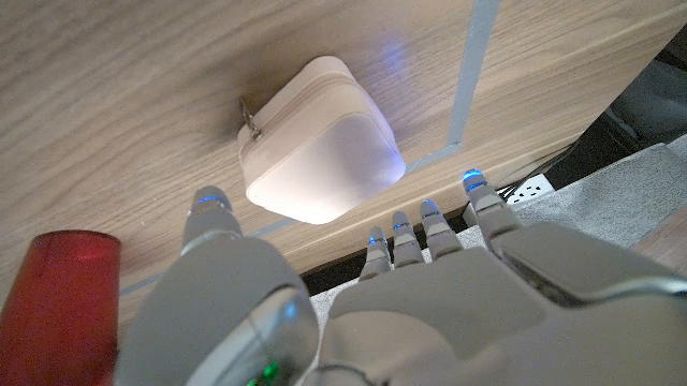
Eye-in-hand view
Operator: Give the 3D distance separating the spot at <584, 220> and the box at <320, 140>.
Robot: Around 491 millimeters.
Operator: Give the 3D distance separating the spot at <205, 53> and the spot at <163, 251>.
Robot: Around 241 millimeters.
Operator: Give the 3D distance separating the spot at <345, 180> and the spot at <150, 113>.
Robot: Around 126 millimeters.
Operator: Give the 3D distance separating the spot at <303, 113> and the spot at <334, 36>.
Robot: Around 45 millimeters.
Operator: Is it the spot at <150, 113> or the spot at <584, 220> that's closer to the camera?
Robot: The spot at <150, 113> is in front.
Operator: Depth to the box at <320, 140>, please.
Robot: The box at <320, 140> sits about 133 millimeters away.
